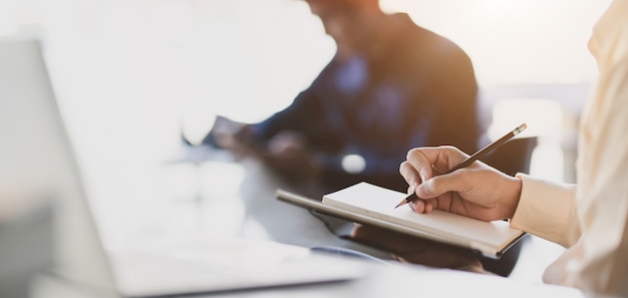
Which is the more faraway one, the spot at pixel (x=172, y=67) or the pencil near (x=475, y=158)?
The spot at pixel (x=172, y=67)
Range to the open notebook near (x=409, y=220)?
Approximately 70.1cm
How far off is the pencil near (x=475, y=158) from the open notebook near (x=409, y=220)?
Approximately 10.6cm
Need depth of the spot at pixel (x=420, y=57) from the camera.
Approximately 82.0cm
Guess how far the spot at pixel (x=187, y=40) is from the lens.
Approximately 86.2cm
Camera distance of the spot at pixel (x=452, y=94)?
Approximately 81.2cm
